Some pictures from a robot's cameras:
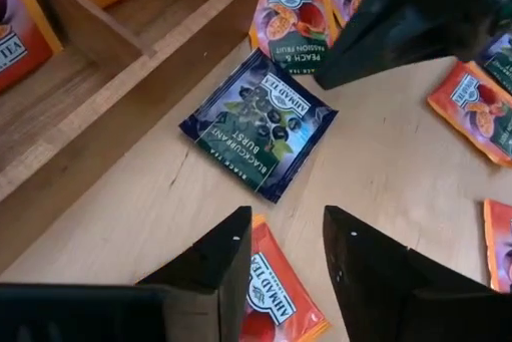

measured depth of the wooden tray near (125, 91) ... 124 millimetres
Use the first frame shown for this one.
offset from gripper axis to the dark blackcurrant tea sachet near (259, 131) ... 4 millimetres left / 11 millimetres up
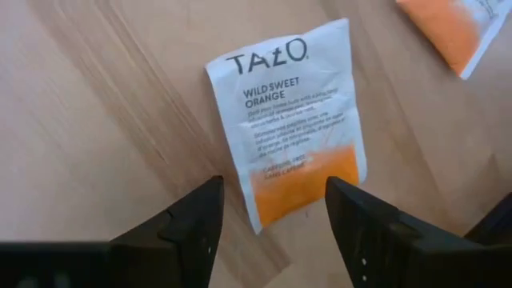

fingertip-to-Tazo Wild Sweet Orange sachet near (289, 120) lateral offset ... 5 millimetres right
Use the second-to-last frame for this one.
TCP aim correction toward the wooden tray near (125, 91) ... 57 millimetres left / 39 millimetres up
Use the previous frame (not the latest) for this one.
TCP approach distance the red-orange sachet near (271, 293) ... 27 millimetres
